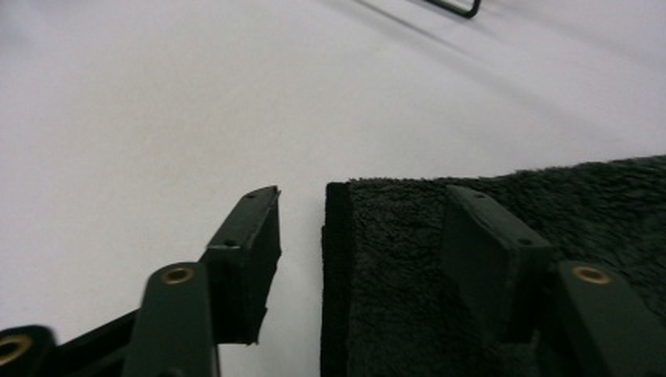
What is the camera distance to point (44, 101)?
0.676ft

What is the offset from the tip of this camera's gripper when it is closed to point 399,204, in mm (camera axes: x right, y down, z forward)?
(17, 0, 20)

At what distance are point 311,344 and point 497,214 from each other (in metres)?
0.081

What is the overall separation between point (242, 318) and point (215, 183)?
0.345ft

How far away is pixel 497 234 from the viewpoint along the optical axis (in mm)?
72

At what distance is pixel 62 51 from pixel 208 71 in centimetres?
11.4

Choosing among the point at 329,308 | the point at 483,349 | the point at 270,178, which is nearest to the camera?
the point at 483,349

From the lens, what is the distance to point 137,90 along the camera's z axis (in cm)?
20.3

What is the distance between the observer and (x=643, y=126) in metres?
0.156

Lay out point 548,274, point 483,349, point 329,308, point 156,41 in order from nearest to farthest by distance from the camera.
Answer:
point 548,274 → point 483,349 → point 329,308 → point 156,41

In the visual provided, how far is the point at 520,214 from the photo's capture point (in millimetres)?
117

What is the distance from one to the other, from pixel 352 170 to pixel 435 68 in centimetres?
8.0

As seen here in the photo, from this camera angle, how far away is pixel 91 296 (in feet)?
0.461

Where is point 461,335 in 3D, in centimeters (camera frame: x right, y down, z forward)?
(3.5, 4.0, 9.2)

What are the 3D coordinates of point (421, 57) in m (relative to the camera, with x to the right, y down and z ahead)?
(0.051, -0.074, 0.193)

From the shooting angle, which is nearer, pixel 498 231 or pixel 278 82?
pixel 498 231

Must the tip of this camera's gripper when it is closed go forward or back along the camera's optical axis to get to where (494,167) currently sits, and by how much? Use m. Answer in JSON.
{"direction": "forward", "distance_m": 0.041}

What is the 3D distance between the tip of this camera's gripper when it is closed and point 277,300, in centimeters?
5.2

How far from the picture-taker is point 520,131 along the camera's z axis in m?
0.161

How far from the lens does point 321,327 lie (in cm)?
12.6

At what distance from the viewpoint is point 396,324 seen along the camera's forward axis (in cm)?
9.5

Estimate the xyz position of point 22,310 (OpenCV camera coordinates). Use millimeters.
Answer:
(-128, 50, 140)

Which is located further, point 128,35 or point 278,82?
point 128,35

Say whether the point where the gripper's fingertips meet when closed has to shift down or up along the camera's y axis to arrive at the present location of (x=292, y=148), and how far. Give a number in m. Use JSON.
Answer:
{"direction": "up", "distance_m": 0.026}

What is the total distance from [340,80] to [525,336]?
0.154 meters

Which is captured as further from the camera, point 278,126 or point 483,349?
point 278,126

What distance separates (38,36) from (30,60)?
0.026 m
